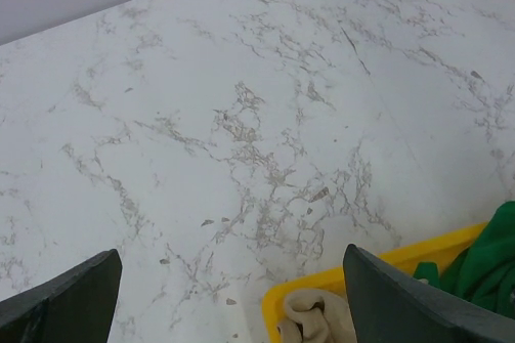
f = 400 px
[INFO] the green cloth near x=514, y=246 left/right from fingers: 222mm to the right.
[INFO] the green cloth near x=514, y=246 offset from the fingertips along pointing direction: 96mm.
